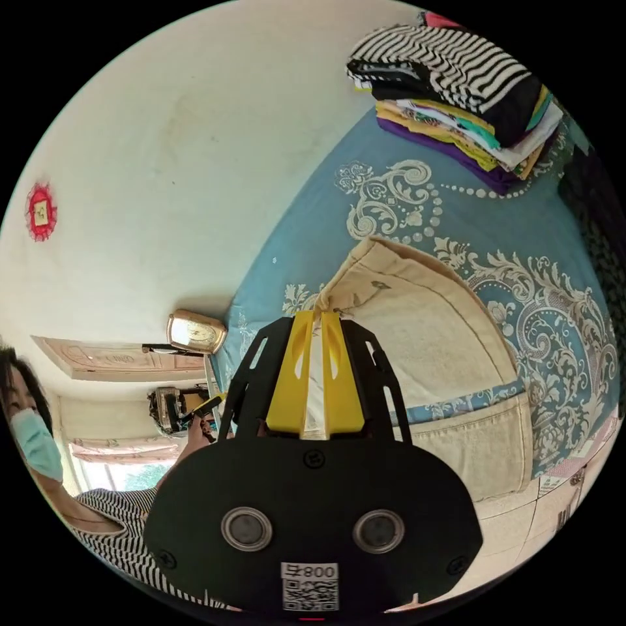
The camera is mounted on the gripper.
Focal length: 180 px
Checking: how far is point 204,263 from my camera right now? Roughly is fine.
26 in

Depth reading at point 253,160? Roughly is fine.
16 in

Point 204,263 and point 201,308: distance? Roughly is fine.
12 in

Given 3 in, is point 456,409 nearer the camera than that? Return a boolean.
false

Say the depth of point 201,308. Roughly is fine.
34 in

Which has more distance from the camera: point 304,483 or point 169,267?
point 169,267

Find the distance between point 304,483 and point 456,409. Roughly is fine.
12 in

